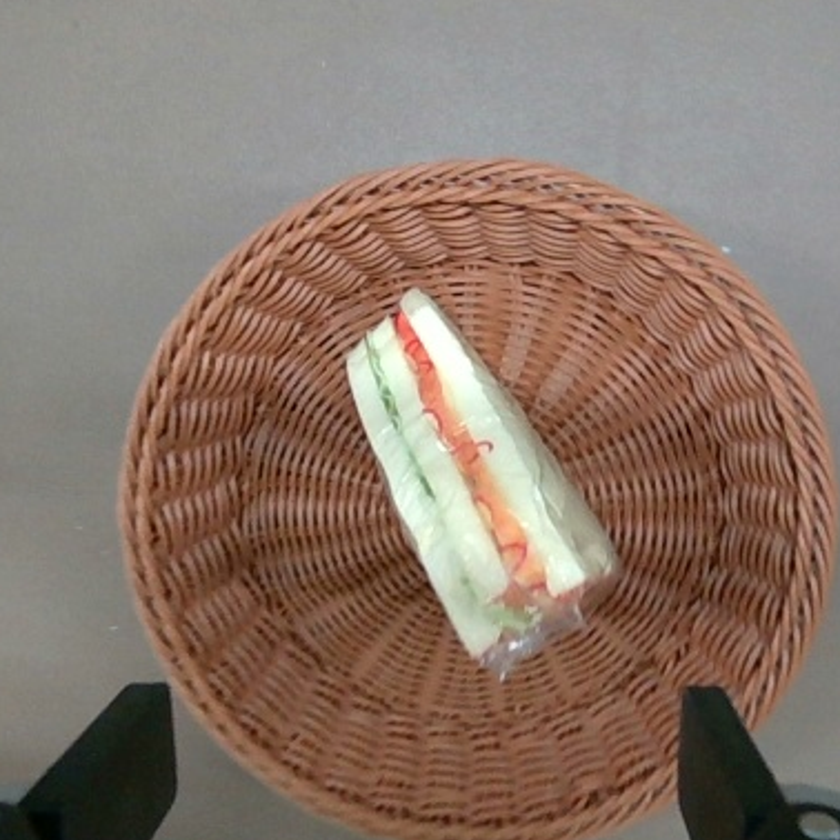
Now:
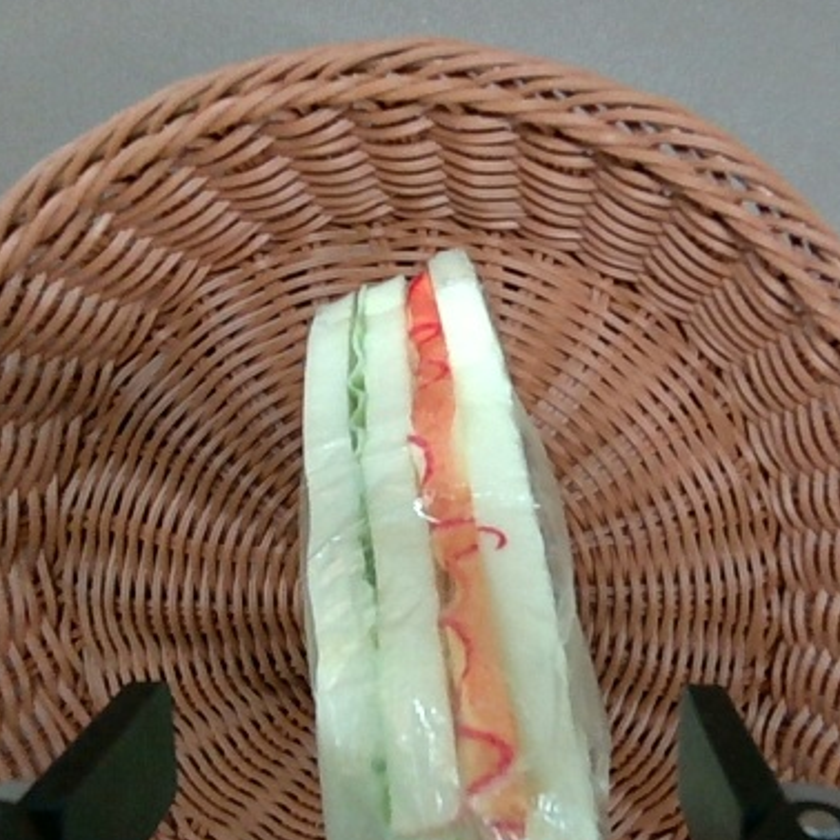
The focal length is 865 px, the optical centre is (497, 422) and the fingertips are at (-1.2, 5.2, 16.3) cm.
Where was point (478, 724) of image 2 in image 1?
[506, 541]
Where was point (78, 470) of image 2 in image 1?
[245, 508]
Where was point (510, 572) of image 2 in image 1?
[499, 460]
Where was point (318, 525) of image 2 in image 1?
[392, 477]
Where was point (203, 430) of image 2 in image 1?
[309, 455]
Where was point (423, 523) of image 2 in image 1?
[446, 453]
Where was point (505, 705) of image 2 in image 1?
[515, 525]
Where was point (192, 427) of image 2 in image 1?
[301, 456]
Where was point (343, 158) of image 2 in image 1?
[325, 263]
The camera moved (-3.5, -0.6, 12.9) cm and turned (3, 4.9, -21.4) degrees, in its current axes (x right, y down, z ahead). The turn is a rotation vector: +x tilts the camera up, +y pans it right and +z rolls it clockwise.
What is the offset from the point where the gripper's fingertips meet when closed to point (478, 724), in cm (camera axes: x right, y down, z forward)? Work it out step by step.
In image 1: (506, 541)
Lens distortion: small
With the camera's turn undone = (506, 541) rotated by (-3, -4.9, 21.4) degrees = (380, 568)
Parallax in y = 568 − 724 = -156 px
Pixels from centre = 568 − 422 = 146 px
Depth = (focal length × move down − pixels from centre × move ahead) / parallax = (865 × (-0.6) − 146 × 12.9) / (-156) = (-519 − 1883.4) / (-156) = -2402.4 / (-156) = 15.4 cm
Right of the camera = (x − centre x) × depth / focal length = (478 − 497) × 15.4 / 865 = -0.3 cm
Down from the camera = (y − centre y) × depth / focal length = (724 − 422) × 15.4 / 865 = 5.4 cm
Offset = (right, down, depth) − fingertips = (-0.3, 5.4, 15.4) − (-1.2, 5.2, 16.3) = (0.9, 0.2, -0.9) cm
Is that point where the fingertips would close? yes
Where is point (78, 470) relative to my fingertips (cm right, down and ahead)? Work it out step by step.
In image 1: (245, 508)
Lens distortion: small
With the camera's turn undone = (245, 508) rotated by (-3, -4.9, 21.4) degrees = (140, 441)
Parallax in x = 140 − 78 = 62 px
Pixels from centre = 140 − 497 = -357 px
Depth = (focal length × move right − pixels from centre × move ahead) / parallax = (865 × (-3.5) − (-357) × 12.9) / 62 = (-3027.5 − (-4605.3)) / 62 = 1577.8 / 62 = 25.4 cm
Right of the camera = (x − centre x) × depth / focal length = (78 − 497) × 25.4 / 865 = -12.3 cm
Down from the camera = (y − centre y) × depth / focal length = (470 − 422) × 25.4 / 865 = 1.4 cm
Offset = (right, down, depth) − fingertips = (-12.3, 1.4, 25.4) − (-1.2, 5.2, 16.3) = (-11.1, -3.8, 9.1) cm
Is that point where the fingertips would close? no
